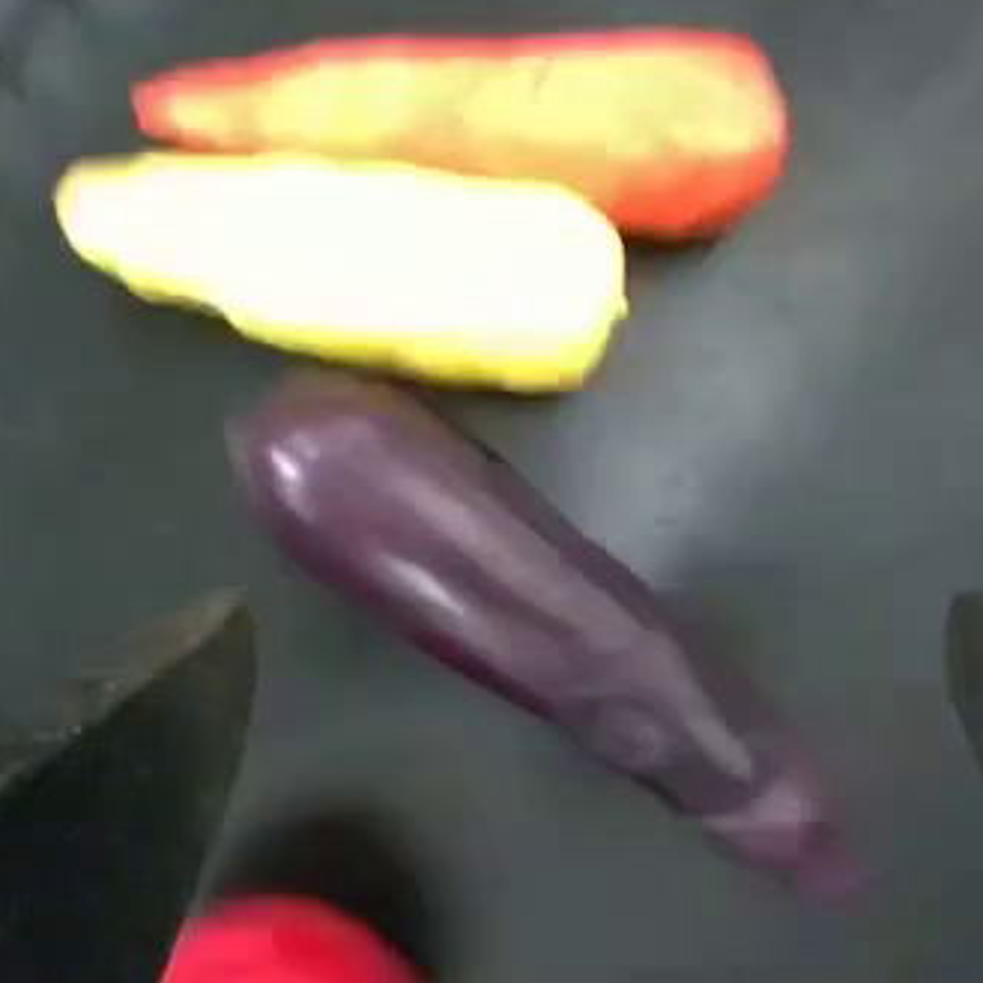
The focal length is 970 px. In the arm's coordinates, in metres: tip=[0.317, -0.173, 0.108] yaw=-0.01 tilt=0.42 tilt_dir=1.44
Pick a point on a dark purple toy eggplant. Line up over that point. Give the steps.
Dark purple toy eggplant: pixel (527, 616)
Going straight down, the gripper lands at: (554, 588)
Error right in the picture ~ -0.005 m
Error up in the picture ~ -0.005 m
Picture right, in the arm's axes = (cos(yaw), sin(yaw)) = (cos(-0.01), sin(-0.01)) = (1.000, -0.010)
Picture up, in the arm's axes = (-sin(yaw), cos(yaw)) = (0.010, 1.000)
Move = error right * picture right + error up * picture up = -0.005 * (1.000, -0.010) + (-0.005) * (0.010, 1.000) = (-0.005, -0.005) m
Goal = tip + move = (0.317, -0.173) + (-0.005, -0.005) = (0.312, -0.178) m
Distance to move = sqrt((-0.005)**2 + (-0.005)**2) = 0.007 m
Lined up already (within 0.02 m)? 0.007 < 0.02, so yes
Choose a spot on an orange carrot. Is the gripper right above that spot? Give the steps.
Orange carrot: pixel (485, 118)
Going straight down, the gripper lands at: (554, 588)
Error right in the picture ~ -0.013 m
Error up in the picture ~ 0.096 m
Picture right, in the arm's axes = (cos(yaw), sin(yaw)) = (cos(-0.01), sin(-0.01)) = (1.000, -0.010)
Picture up, in the arm's axes = (-sin(yaw), cos(yaw)) = (0.010, 1.000)
Move = error right * picture right + error up * picture up = -0.013 * (1.000, -0.010) + 0.096 * (0.010, 1.000) = (-0.012, 0.096) m
Goal = tip + move = (0.317, -0.173) + (-0.012, 0.096) = (0.305, -0.077) m
Distance to move = sqrt((-0.012)**2 + 0.096**2) = 0.097 m
Lined up (within 0.02 m)? 0.097 >= 0.02, so no
